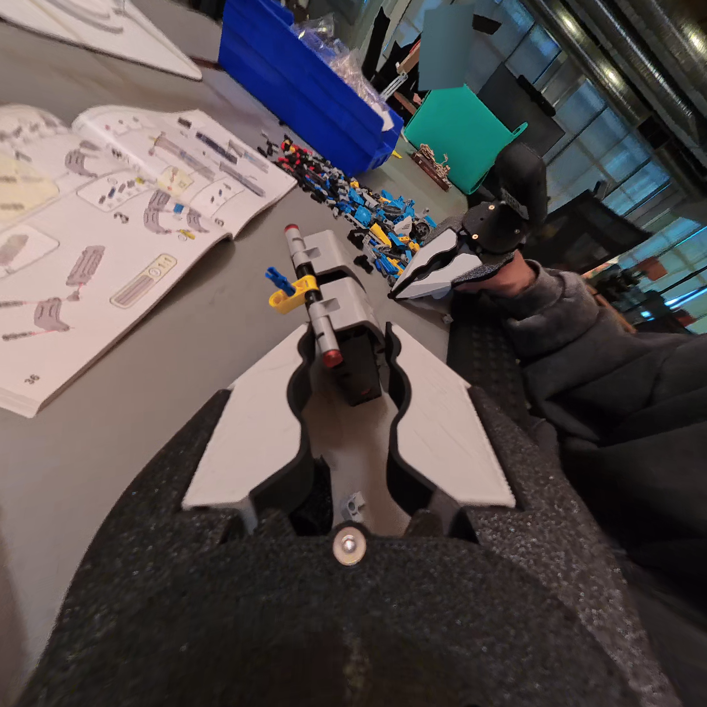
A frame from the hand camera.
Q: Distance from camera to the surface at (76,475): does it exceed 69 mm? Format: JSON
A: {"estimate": true}
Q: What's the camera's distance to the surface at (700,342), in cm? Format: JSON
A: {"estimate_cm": 32.3}
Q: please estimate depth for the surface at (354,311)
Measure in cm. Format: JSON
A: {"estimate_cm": 12.6}
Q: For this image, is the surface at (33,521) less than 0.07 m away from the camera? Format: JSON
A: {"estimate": false}
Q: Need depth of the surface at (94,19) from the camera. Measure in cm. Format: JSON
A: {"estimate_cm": 31.1}
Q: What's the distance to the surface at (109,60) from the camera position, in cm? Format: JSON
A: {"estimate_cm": 30.0}
